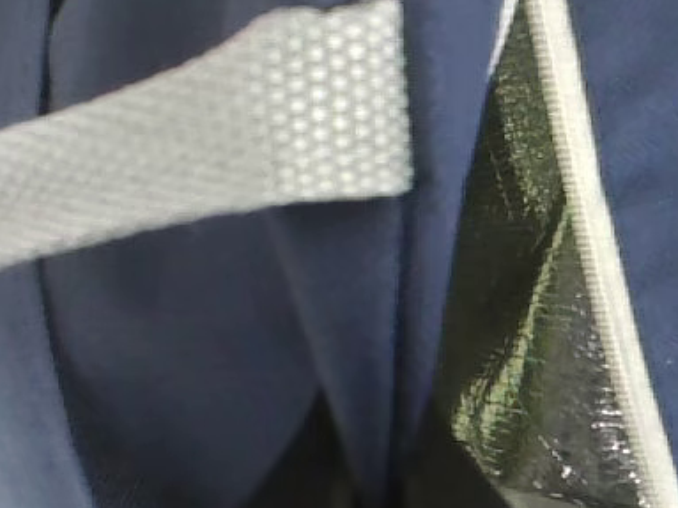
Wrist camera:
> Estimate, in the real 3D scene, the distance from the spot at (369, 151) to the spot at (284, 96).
1.1 centimetres
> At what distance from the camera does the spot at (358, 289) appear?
9.6 centimetres
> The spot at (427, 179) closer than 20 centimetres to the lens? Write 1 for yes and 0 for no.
1
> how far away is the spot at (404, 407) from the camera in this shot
10.2 centimetres
